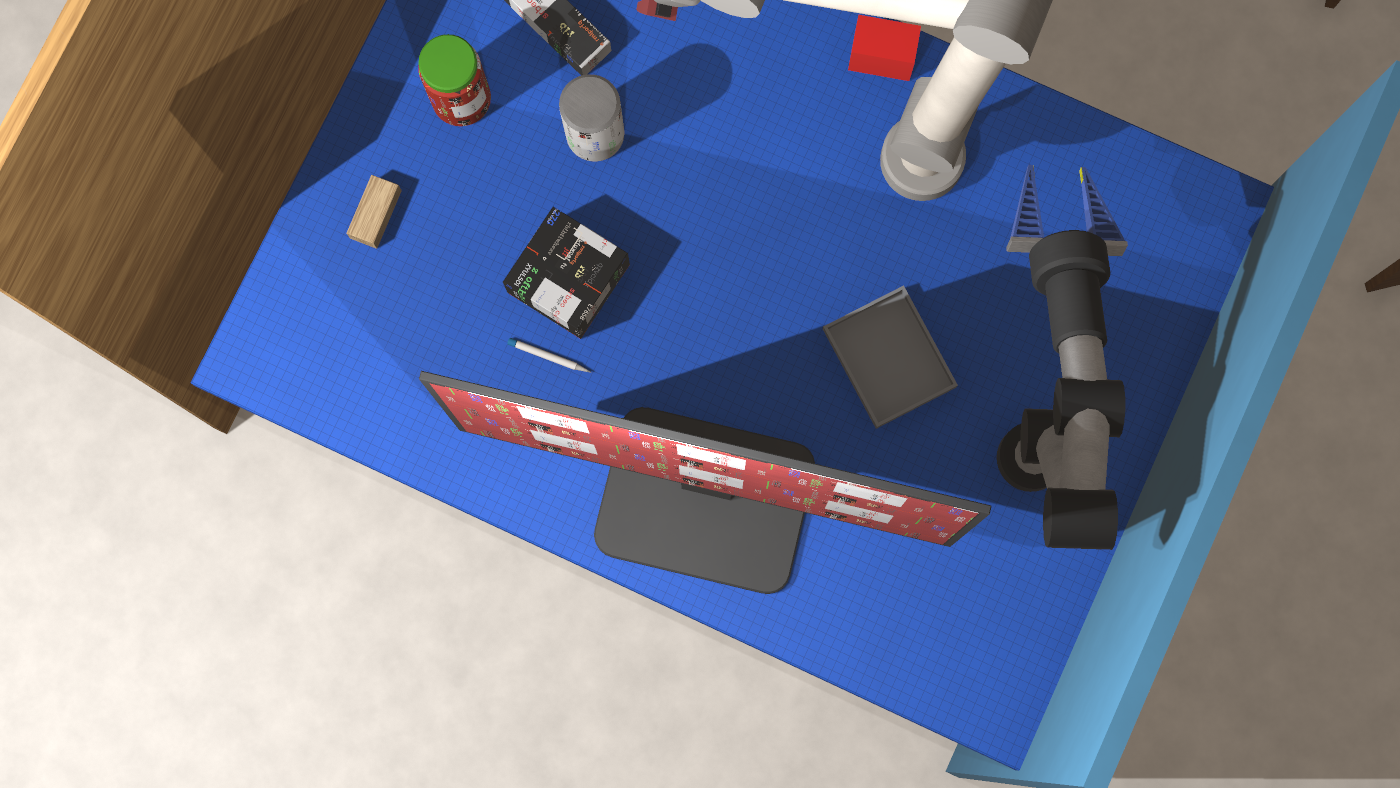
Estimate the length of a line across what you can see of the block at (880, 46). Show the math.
Actual span ≈ 7.0 cm
Opposite edges: (853, 42), (915, 53)
Span in pixels = sqrt((915 - 853)^2 + (53 - 42)^2) = 63 px
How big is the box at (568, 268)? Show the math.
Actual span ≈ 10.7 cm
Opposite edges: (540, 313), (592, 232)
Span in pixels = sqrt((592 - 540)^2 + (313 - 232)^2) = 96 px
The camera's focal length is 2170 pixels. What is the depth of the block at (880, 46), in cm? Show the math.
Distance from the camera = focal length * actual span / span in pixels = 2170 * 7.0 / 63 = 241.1 cm
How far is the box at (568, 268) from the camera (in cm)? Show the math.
Distance from the camera = focal length * actual span / span in pixels = 2170 * 10.7 / 96 = 241.9 cm
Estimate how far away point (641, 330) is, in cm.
241.9
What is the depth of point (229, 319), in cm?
242.3
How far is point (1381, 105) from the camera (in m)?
2.014
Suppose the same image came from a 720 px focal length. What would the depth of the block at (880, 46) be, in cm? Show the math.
Distance from the camera = focal length * actual span / span in pixels = 720 * 7.0 / 63 = 80.0 cm
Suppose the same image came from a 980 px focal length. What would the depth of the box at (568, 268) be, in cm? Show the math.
Distance from the camera = focal length * actual span / span in pixels = 980 * 10.7 / 96 = 109.2 cm
